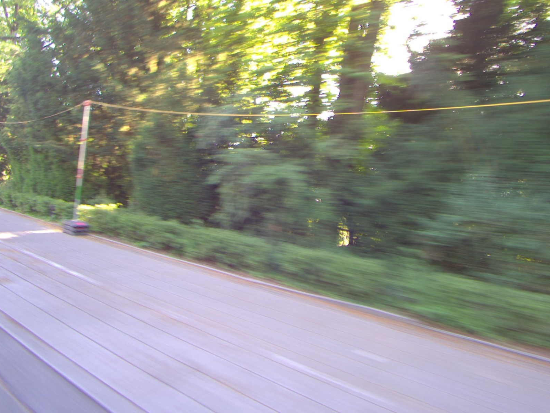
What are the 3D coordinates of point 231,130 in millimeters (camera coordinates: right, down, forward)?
(-1029, -1723, 8062)

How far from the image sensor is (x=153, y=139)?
9.23 meters

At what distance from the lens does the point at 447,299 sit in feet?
14.7

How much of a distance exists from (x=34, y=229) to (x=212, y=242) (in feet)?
19.8

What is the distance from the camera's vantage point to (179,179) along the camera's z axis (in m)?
8.99

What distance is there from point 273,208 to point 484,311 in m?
4.19

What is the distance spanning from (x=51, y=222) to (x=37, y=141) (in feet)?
12.1

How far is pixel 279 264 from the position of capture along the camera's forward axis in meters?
6.83

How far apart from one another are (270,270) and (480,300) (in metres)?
3.58

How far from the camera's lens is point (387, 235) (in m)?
6.55

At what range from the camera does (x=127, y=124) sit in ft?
37.2

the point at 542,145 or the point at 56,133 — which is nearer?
the point at 542,145

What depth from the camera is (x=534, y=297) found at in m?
4.72

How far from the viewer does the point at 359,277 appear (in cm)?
505

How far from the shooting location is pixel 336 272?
5257 millimetres

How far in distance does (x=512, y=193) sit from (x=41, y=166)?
14.7 meters

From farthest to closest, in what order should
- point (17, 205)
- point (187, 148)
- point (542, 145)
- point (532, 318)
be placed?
1. point (17, 205)
2. point (187, 148)
3. point (542, 145)
4. point (532, 318)

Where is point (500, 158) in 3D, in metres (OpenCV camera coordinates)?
(3.50, -0.72, 5.25)

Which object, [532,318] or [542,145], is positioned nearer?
[532,318]

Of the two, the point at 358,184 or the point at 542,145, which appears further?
the point at 358,184

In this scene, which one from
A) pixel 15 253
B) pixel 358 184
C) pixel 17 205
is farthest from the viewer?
pixel 17 205

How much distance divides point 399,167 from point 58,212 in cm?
1031

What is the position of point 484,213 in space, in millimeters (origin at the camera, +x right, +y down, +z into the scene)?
(3179, 104, 5115)
